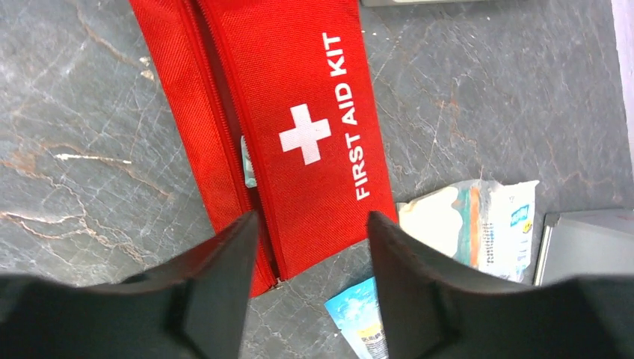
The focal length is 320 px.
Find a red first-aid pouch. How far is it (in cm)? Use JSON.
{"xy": [260, 61], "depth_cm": 17.9}
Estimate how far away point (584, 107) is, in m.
0.404
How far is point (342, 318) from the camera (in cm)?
26.4
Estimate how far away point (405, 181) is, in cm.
27.8
